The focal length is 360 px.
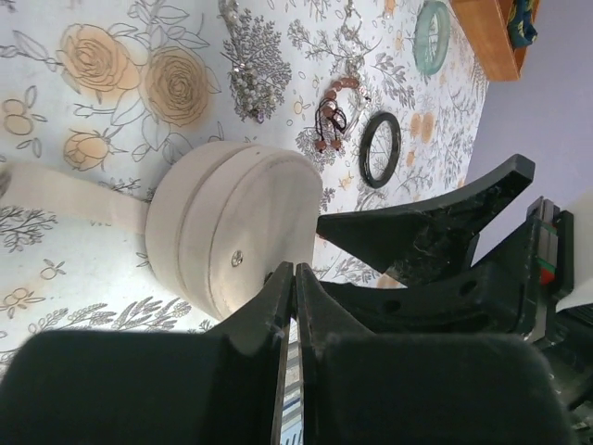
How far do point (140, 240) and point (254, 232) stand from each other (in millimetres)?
65

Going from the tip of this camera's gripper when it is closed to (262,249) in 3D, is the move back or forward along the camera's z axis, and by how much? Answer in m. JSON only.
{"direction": "forward", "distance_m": 0.035}

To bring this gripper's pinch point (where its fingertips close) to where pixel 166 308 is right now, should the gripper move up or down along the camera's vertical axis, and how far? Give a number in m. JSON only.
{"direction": "down", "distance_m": 0.030}

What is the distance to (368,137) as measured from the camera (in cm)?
34.0

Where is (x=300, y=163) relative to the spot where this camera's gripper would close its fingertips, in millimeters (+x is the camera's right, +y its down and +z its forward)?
(5, -53, 45)

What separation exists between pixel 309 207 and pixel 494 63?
525mm

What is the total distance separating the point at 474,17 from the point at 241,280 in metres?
0.466

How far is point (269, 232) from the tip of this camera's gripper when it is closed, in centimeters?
4.1

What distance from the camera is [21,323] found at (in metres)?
0.157

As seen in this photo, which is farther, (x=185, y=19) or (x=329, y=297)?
(x=185, y=19)

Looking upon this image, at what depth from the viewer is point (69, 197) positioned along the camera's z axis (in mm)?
159

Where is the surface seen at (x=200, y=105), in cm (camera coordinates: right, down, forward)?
(-5.5, -6.8, 20.1)

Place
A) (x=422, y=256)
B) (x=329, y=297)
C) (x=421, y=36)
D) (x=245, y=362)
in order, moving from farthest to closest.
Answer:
(x=421, y=36), (x=422, y=256), (x=329, y=297), (x=245, y=362)

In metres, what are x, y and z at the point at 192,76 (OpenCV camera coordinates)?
(-0.057, -0.081, 0.193)

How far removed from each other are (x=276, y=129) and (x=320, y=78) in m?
0.061

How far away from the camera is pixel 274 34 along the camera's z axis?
0.756 ft

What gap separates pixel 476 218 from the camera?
18.0 cm

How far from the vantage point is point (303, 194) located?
20.2 centimetres

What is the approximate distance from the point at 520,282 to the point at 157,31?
0.621 feet

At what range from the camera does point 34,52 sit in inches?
5.46

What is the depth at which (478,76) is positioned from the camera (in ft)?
1.912

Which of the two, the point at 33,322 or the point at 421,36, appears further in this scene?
the point at 421,36

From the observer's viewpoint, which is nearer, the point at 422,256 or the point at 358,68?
the point at 422,256

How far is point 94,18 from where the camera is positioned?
15.1 centimetres

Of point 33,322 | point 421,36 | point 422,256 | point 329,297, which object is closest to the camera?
point 329,297

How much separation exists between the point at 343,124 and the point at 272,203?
6.03 inches

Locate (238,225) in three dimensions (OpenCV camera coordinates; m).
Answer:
(-0.028, -0.001, 0.167)
